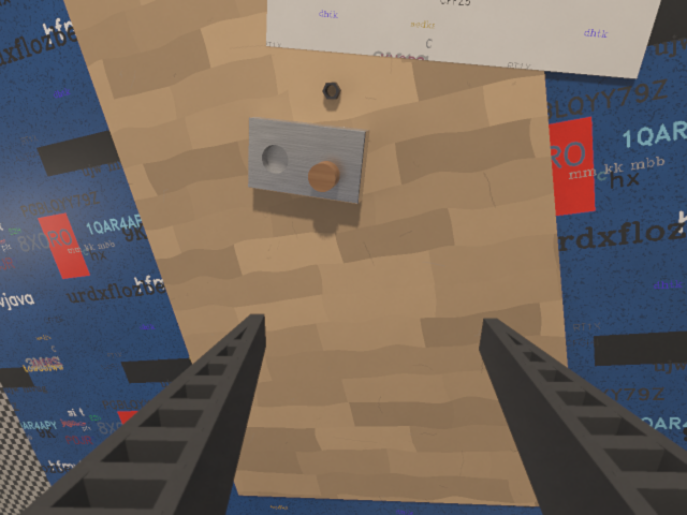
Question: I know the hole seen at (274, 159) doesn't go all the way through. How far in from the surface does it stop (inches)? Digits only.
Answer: 0.3

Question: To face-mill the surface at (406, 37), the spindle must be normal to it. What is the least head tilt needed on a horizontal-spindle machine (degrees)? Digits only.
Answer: 90

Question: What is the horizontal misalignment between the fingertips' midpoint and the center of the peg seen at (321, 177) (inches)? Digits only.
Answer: 2.4

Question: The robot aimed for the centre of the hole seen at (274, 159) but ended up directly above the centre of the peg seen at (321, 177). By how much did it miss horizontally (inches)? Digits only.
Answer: 1.4

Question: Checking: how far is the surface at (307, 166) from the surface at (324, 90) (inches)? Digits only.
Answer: 1.8

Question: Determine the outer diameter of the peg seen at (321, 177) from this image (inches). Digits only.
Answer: 0.7

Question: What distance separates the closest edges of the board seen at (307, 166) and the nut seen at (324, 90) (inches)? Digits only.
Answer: 0.6

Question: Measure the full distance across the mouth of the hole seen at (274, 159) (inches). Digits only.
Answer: 0.7

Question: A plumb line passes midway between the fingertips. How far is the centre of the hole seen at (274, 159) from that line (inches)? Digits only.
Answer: 3.8

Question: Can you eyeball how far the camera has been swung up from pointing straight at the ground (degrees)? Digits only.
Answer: 24

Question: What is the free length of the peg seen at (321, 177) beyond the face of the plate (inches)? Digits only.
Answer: 0.4

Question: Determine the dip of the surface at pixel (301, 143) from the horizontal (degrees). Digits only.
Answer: 0

